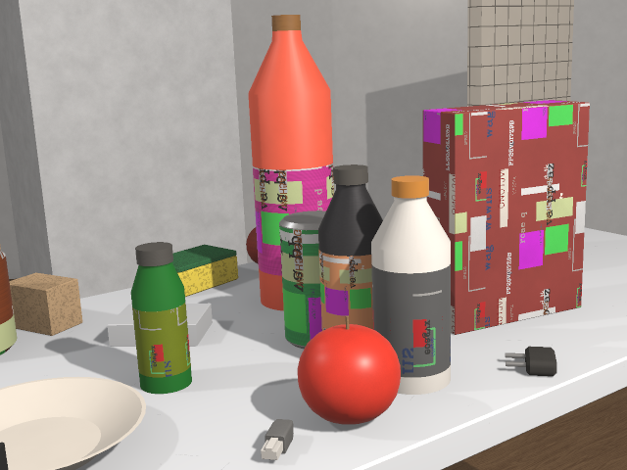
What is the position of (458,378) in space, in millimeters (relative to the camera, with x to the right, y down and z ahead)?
(123, 122, 661)

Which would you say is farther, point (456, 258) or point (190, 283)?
point (190, 283)

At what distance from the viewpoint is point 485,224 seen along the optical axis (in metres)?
0.746

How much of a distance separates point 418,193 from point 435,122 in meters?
0.150

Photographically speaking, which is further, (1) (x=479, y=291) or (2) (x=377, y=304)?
(1) (x=479, y=291)

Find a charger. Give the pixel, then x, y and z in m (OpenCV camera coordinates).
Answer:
(536, 360), at (0.188, 0.106, 0.655)

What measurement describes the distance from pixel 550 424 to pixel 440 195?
1466 mm

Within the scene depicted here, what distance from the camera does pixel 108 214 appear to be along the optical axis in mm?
2230

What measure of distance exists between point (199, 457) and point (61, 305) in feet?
1.073

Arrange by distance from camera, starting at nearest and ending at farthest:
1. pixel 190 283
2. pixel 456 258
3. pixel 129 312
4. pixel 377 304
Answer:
pixel 377 304, pixel 456 258, pixel 129 312, pixel 190 283

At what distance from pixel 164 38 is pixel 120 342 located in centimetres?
162.7

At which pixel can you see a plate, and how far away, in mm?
(41, 422), 606 mm

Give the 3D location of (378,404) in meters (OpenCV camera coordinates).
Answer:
(0.047, 0.123, 0.564)

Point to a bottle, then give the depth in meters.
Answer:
(413,287), 0.612 meters

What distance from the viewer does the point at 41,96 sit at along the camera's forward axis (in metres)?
2.072

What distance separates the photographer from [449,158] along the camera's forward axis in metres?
0.726

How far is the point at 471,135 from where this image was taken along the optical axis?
72.0cm

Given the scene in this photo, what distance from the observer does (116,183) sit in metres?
2.227

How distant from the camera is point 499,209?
29.51 inches

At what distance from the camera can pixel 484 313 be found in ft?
2.518
